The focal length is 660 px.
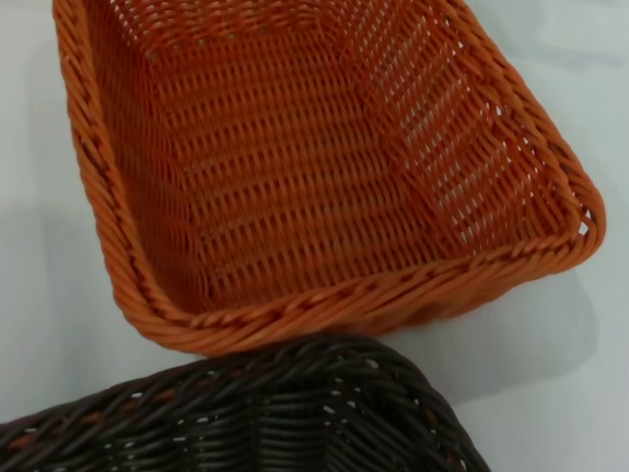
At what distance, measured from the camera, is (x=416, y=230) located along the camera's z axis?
1.175 ft

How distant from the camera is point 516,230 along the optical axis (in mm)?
306

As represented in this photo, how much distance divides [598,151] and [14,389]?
1.170ft

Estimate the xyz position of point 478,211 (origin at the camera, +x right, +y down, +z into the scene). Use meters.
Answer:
(0.083, -0.012, 0.335)

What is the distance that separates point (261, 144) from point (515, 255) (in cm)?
17.5

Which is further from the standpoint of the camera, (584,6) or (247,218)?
(584,6)

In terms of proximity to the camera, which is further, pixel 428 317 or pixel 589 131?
pixel 589 131

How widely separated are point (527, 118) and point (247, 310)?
0.163m

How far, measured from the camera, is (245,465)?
0.248 m

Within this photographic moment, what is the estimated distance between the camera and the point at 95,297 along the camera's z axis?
0.333m

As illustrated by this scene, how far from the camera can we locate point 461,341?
336 millimetres

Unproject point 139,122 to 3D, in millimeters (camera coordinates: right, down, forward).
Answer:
(-93, -60, 354)

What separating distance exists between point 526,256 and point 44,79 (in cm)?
31.0

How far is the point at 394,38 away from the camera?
0.391 m

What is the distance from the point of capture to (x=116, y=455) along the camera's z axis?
0.218 m

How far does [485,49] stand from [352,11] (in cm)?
12.2

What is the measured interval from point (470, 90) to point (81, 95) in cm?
18.6

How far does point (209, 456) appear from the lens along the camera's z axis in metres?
0.237

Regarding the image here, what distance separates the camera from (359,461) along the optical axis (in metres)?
0.250

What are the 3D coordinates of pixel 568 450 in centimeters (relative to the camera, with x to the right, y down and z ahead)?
(11.8, 10.0, 30.9)
